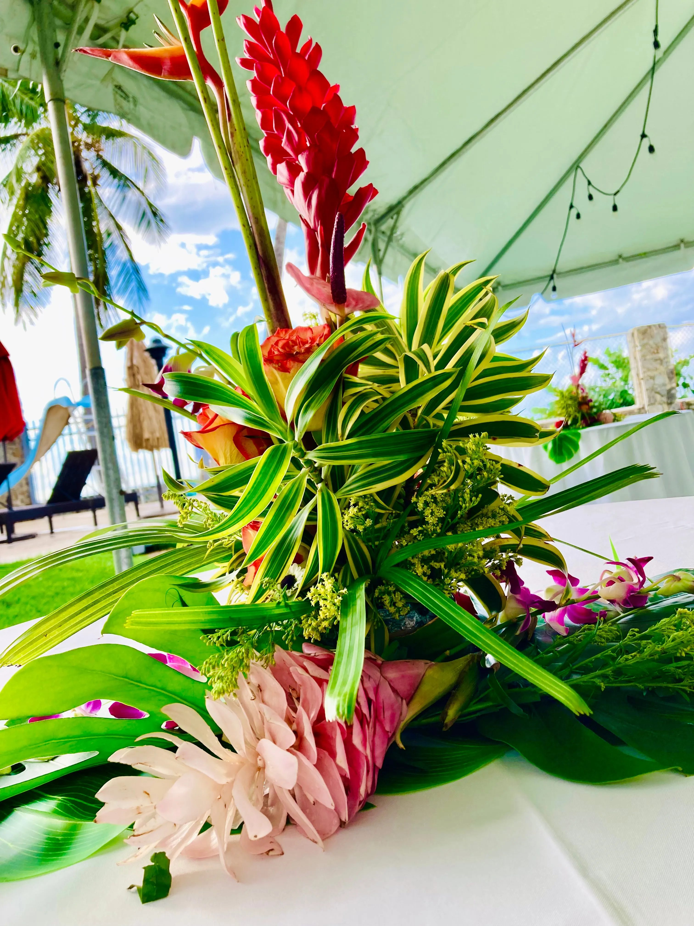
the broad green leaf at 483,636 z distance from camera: 40.8 cm
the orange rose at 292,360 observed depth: 48.5 cm
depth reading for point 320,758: 42.4 cm
